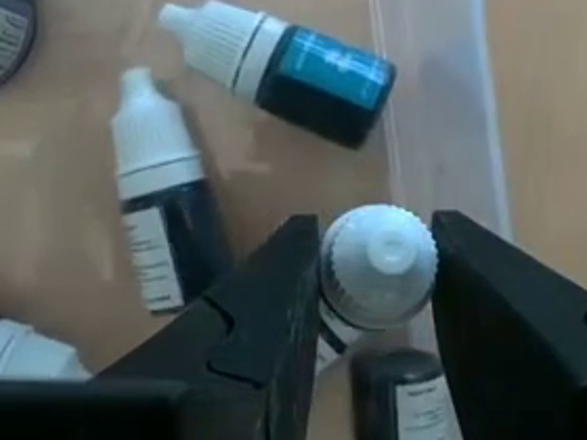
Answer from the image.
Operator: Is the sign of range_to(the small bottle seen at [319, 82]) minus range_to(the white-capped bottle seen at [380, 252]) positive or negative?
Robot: Positive
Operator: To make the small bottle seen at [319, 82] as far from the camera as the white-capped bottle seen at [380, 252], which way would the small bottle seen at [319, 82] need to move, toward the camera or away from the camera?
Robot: Toward the camera
